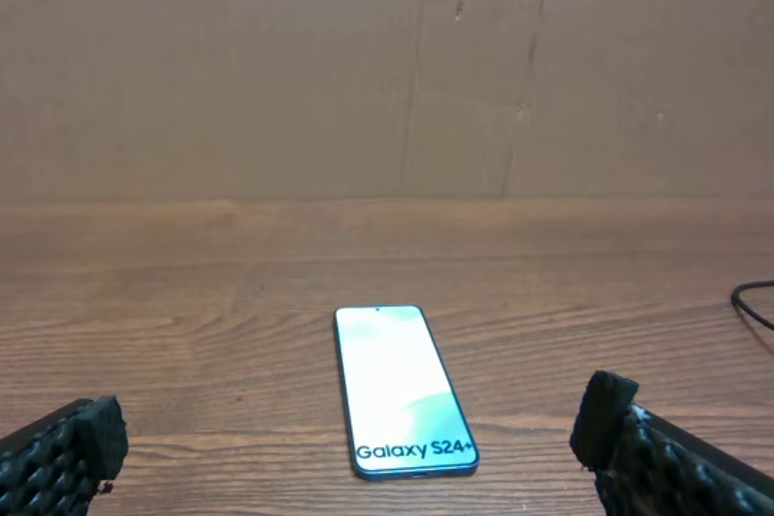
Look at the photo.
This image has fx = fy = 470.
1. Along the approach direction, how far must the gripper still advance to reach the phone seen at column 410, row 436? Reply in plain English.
Along the tool axis, the phone seen at column 410, row 436 sits beyond the tool tip by 5.5 in.
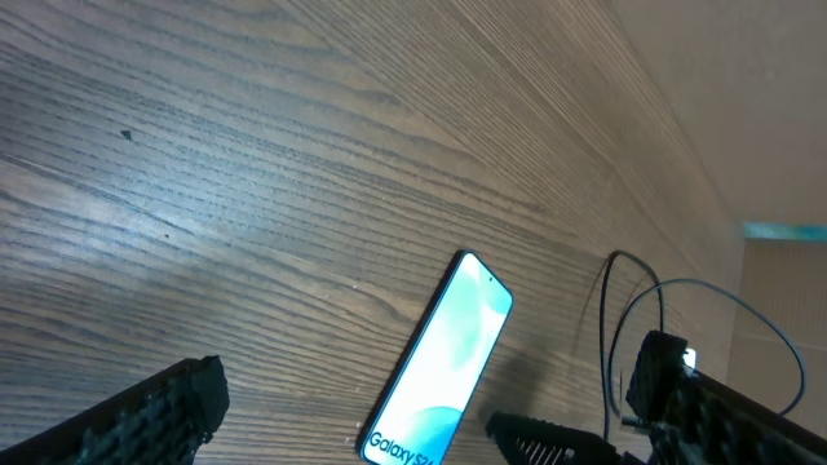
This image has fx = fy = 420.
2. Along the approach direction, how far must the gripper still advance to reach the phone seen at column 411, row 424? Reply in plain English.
Along the tool axis, the phone seen at column 411, row 424 sits beyond the tool tip by 4.9 in.
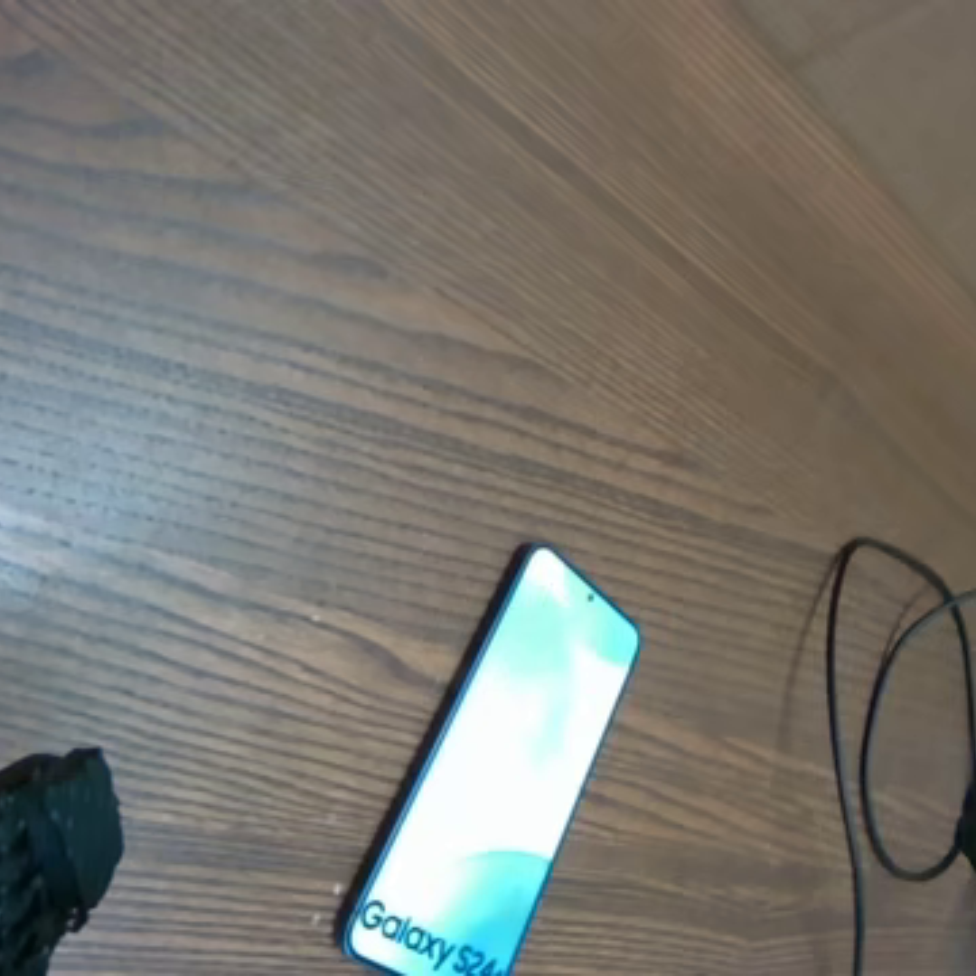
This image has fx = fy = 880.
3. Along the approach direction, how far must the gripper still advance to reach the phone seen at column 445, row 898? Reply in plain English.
Along the tool axis, the phone seen at column 445, row 898 sits beyond the tool tip by 5.4 in.
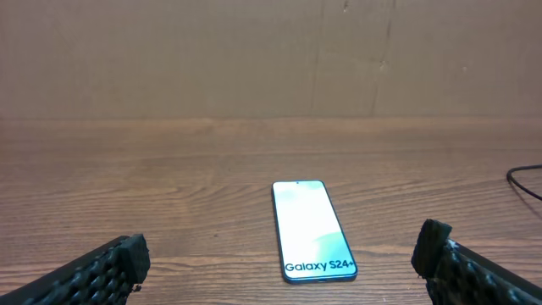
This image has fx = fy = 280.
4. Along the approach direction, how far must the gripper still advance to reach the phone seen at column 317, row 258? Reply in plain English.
Along the tool axis, the phone seen at column 317, row 258 sits beyond the tool tip by 5.5 in.
